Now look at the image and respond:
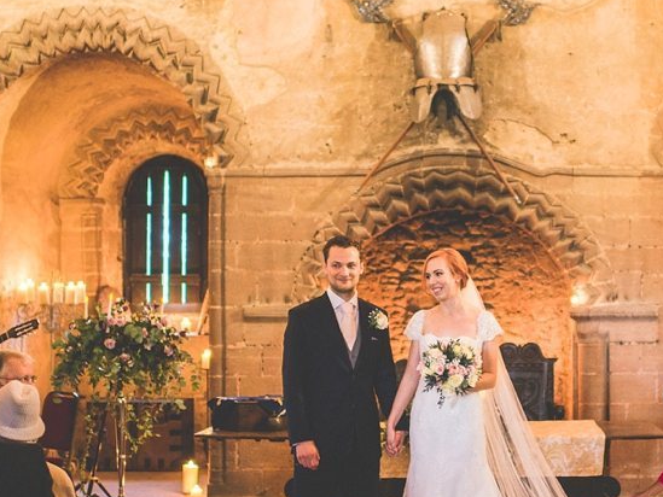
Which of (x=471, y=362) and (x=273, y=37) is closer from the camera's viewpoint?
(x=471, y=362)

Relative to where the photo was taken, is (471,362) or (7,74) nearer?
(471,362)

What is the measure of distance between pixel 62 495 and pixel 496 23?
6.38 m

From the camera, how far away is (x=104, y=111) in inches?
443

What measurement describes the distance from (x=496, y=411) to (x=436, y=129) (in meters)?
3.93

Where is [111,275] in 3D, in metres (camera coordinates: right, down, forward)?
(-2.34, 0.29, 11.87)

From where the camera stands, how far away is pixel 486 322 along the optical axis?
517 cm

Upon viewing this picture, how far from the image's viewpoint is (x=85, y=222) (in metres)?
11.7

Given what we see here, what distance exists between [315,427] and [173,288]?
7.12 metres

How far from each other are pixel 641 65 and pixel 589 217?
1331 mm

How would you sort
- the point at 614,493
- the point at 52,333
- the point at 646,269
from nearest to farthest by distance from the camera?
the point at 614,493, the point at 646,269, the point at 52,333

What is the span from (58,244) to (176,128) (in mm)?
1757

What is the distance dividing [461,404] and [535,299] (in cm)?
484

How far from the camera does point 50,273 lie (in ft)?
37.2

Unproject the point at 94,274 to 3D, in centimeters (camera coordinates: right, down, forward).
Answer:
(-248, 28, 1167)

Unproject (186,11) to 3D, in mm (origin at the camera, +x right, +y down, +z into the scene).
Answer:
(-1207, -1986, 9323)

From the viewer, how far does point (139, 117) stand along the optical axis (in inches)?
450

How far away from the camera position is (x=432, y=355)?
5024 mm

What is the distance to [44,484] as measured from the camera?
3202 millimetres

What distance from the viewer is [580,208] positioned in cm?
891

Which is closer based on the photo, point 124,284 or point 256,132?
point 256,132

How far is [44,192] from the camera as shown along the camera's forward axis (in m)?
11.3

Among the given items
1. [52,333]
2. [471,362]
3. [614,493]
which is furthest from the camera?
[52,333]
